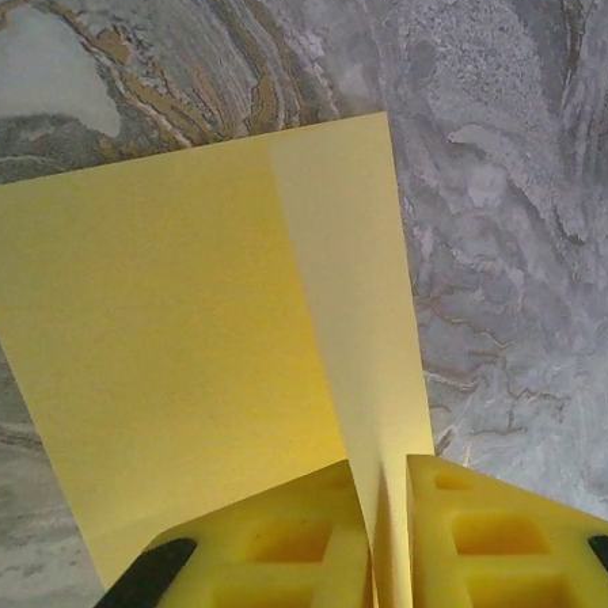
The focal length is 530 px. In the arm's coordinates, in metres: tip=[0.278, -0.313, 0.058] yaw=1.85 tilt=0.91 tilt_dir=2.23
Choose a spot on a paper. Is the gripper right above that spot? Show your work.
Paper: at (175, 350)
Where the gripper would land: (256, 426)
Error right in the picture ≈ -0.017 m
Error up in the picture ≈ 0.020 m
Picture right, in the arm's axes = (cos(yaw), sin(yaw)) = (cos(1.85), sin(1.85)) = (-0.276, 0.961)
Picture up, in the arm's axes = (-sin(yaw), cos(yaw)) = (-0.961, -0.276)
Move = error right × picture right + error up × picture up = -0.017 × (-0.276, 0.961) + 0.020 × (-0.961, -0.276) = (-0.015, -0.022) m
Goal = tip + move = (0.278, -0.313) + (-0.015, -0.022) = (0.263, -0.335) m
Distance to move = √((-0.015)² + (-0.022)²) = 0.027 m
Lined up (within 0.02 m)? 0.027 ≥ 0.02, so no
